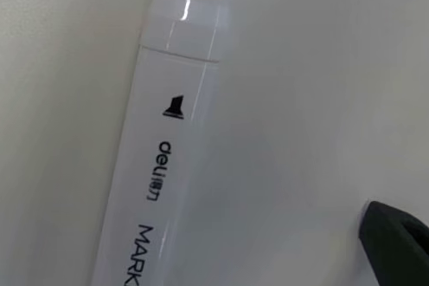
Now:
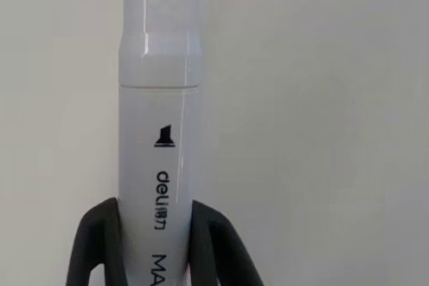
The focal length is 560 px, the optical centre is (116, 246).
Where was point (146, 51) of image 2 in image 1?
moved
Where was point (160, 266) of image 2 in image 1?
moved
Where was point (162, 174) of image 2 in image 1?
moved
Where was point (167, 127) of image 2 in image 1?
moved
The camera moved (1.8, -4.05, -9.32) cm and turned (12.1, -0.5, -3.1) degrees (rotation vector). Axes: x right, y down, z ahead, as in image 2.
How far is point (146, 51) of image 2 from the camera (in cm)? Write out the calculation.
In image 1: it moved, so can't triangulate
Depth by eye ~ 11.2 cm
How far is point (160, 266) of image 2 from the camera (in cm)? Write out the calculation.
In image 1: it moved, so can't triangulate
Depth by eye ~ 12.8 cm
